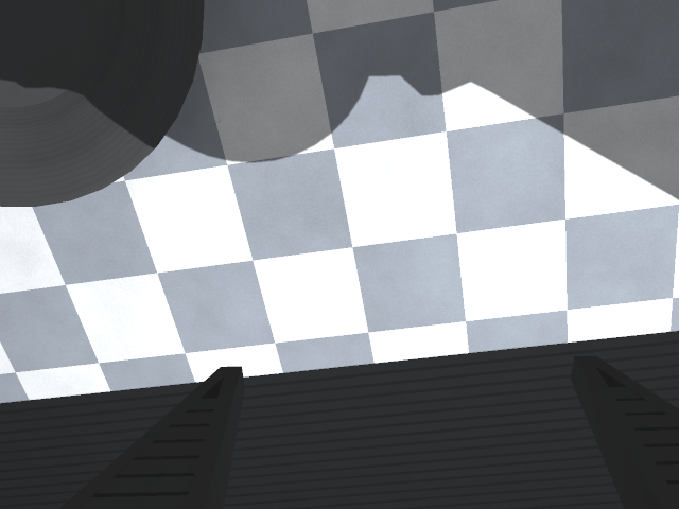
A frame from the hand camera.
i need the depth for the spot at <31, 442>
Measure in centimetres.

Roughly 134.4 centimetres from the viewpoint.

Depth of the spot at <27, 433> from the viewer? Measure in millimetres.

Somewhere near 1332 millimetres.

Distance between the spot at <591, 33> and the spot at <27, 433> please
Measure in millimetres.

Estimated: 1410 millimetres.

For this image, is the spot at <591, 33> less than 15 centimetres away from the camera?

nope

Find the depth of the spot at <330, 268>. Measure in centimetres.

About 28.3 centimetres.

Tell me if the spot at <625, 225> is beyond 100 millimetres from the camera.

yep

